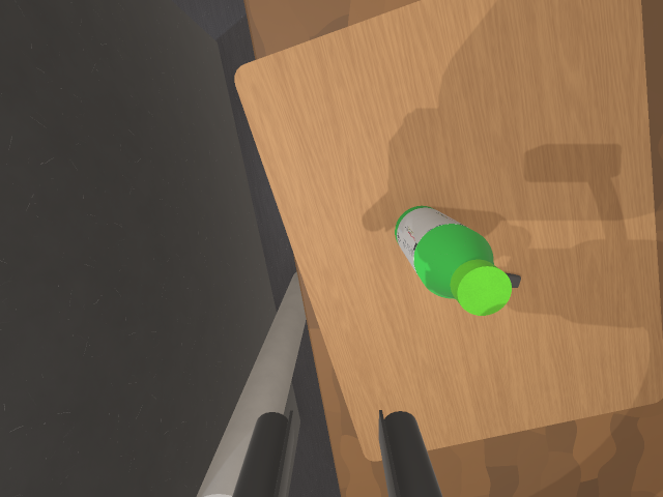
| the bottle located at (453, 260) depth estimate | 0.21 meters |
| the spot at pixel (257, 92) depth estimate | 0.32 meters |
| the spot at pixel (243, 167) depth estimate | 1.19 meters |
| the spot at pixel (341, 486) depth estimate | 0.44 meters |
